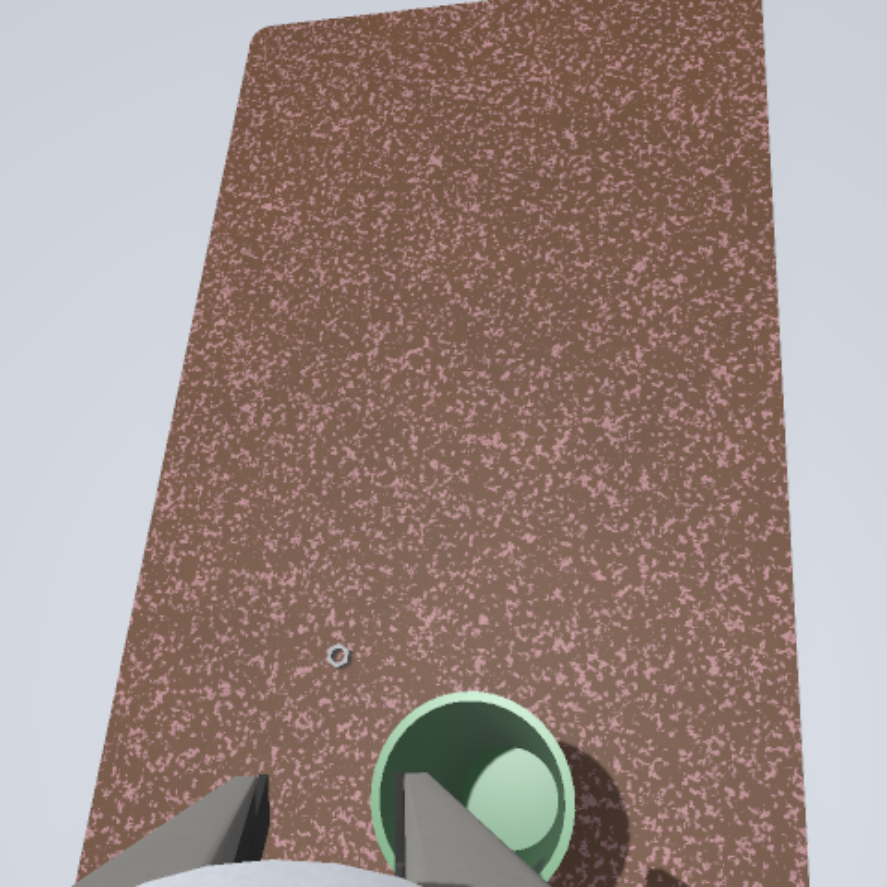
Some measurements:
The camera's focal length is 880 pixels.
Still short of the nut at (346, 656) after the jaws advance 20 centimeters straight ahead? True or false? true
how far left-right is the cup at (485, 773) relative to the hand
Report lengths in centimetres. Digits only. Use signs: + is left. -4.8
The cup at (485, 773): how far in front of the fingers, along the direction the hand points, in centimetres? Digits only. 21.7
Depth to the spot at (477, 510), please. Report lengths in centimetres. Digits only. 42.0
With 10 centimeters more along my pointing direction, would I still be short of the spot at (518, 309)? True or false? true
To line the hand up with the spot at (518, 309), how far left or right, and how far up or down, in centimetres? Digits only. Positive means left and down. (-7.4, -7.7)
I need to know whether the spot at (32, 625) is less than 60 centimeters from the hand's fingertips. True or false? true
